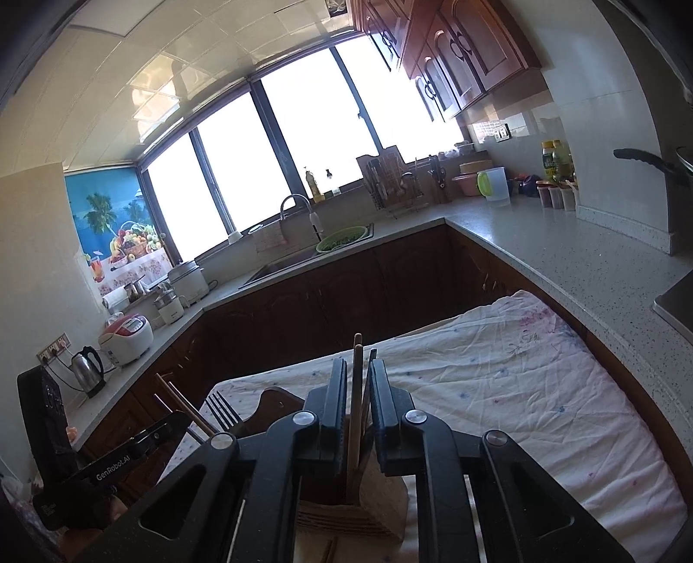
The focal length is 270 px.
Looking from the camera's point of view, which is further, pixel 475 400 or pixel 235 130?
pixel 235 130

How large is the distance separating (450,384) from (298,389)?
28.8cm

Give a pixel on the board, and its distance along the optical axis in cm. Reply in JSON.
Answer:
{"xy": [277, 403], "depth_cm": 20.4}

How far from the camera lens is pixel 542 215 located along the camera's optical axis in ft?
2.252

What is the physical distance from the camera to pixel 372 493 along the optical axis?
0.156 m

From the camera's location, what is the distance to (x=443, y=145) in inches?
62.28

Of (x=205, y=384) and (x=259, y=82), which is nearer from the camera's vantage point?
(x=205, y=384)

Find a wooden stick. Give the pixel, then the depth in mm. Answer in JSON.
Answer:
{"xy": [356, 390], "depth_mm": 125}

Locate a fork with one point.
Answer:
(223, 412)

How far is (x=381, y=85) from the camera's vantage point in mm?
1480

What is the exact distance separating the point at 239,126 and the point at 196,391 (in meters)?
1.916

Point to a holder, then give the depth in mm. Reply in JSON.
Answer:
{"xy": [381, 498], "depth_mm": 167}

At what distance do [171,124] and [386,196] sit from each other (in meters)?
2.030

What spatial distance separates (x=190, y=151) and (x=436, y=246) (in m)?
2.123

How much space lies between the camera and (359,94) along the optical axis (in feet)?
5.002

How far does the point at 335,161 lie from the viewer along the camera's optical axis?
173.7 cm

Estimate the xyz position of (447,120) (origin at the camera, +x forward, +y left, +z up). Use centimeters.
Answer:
(116.8, -52.3, 97.4)

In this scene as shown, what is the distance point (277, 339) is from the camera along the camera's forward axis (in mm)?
1475

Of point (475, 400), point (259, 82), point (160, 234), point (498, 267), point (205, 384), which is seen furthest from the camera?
point (160, 234)

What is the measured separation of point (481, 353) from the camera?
1.283 ft

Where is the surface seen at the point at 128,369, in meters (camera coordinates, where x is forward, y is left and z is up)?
(0.926, 1.089, -0.350)
